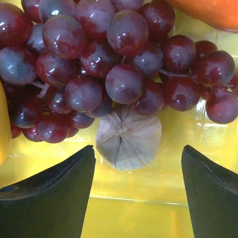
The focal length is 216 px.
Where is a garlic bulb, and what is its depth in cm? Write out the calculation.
Location: (129, 139)
Opposite edges: (97, 129), (158, 148)
Span in the image = sqrt((158 - 97)^2 + (148 - 129)^2) = 64 px
Physical span: about 4.3 cm
Distance = focal length * physical span / span in the image = 216 * 4.3 / 64 = 14.5 cm
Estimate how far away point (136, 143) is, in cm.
14.0
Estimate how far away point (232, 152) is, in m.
0.177
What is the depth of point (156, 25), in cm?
11.6
